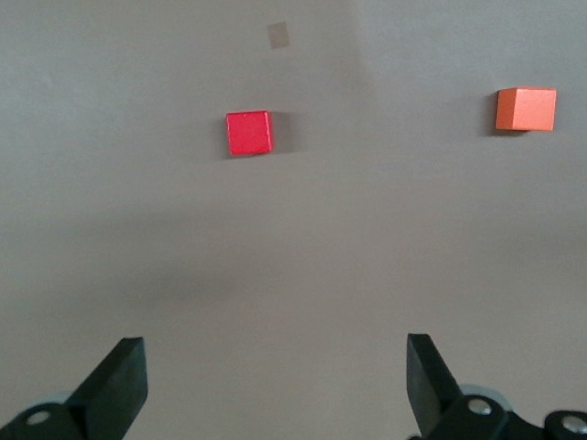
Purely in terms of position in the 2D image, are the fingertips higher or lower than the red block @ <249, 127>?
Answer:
lower
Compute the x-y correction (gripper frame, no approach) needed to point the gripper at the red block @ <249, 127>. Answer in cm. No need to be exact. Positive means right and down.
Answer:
[-6, -9]
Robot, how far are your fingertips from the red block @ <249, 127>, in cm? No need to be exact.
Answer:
37
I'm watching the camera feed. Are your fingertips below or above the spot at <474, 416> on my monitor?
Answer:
above
